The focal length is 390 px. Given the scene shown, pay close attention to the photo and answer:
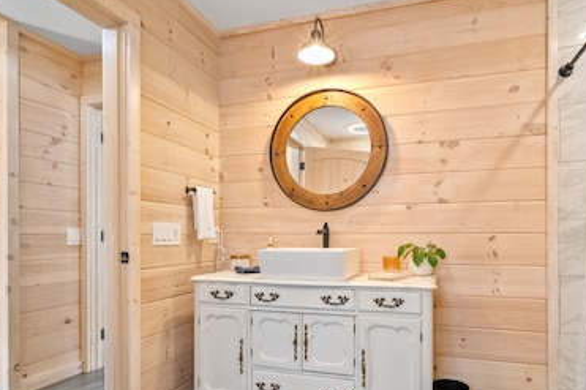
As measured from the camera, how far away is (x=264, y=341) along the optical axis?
2021mm

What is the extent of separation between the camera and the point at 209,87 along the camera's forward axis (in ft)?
9.09

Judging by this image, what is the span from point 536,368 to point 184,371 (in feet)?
6.78

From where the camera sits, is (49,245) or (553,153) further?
(49,245)

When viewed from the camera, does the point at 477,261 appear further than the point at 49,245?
No

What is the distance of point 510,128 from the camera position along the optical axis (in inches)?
83.8

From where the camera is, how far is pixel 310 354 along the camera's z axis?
6.32 ft

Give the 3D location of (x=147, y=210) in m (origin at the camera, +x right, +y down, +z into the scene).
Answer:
(-0.77, 0.10, 2.17)

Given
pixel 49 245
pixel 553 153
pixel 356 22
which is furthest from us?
pixel 49 245

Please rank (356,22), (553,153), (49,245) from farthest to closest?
(49,245) > (356,22) > (553,153)

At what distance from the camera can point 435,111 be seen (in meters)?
2.30

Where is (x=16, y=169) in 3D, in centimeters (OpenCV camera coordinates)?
(-185, -15, 285)

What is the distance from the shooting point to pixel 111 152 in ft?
6.81

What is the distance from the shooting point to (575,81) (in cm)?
202

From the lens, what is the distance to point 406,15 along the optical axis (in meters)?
2.44

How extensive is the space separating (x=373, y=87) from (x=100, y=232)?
246cm

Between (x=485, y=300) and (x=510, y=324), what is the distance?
0.18m

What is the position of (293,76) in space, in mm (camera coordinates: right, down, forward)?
(20, -772, 2673)

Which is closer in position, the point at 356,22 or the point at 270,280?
the point at 270,280

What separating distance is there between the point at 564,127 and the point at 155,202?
229 centimetres

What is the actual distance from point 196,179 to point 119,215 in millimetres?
627

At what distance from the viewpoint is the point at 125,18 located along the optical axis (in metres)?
2.10

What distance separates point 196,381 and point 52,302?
4.84 feet
